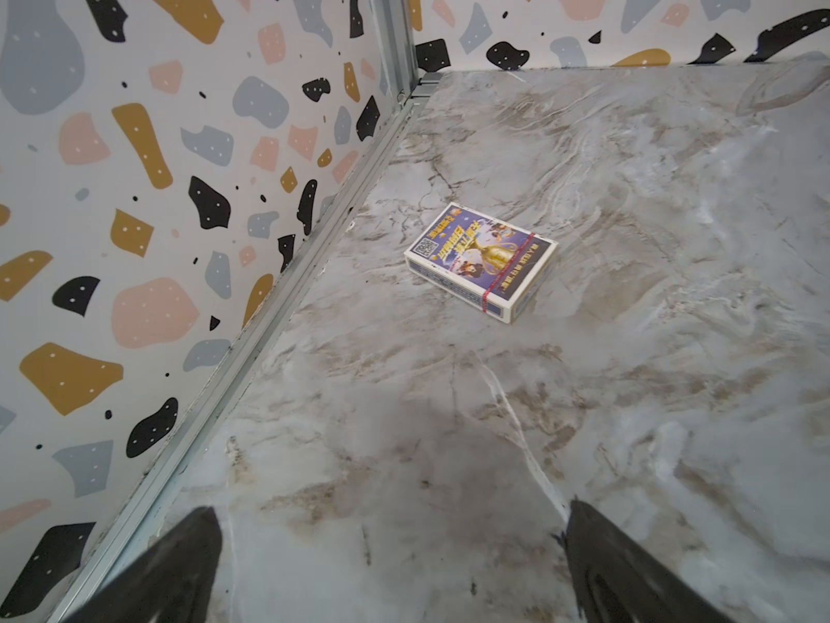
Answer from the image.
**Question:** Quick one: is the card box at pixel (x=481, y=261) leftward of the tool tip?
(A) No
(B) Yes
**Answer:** A

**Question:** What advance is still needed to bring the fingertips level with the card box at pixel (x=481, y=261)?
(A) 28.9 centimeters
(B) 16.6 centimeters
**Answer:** B

